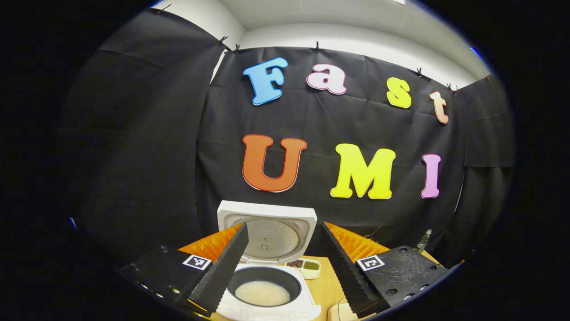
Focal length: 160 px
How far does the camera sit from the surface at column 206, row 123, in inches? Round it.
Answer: 33 inches.
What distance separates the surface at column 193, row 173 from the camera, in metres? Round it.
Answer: 0.75 metres.
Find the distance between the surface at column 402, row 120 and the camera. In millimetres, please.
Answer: 690 millimetres.
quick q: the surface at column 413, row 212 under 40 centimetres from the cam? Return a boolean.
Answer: False
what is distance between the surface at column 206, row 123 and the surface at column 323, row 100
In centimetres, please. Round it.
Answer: 70 centimetres.
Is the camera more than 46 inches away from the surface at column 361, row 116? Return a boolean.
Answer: False
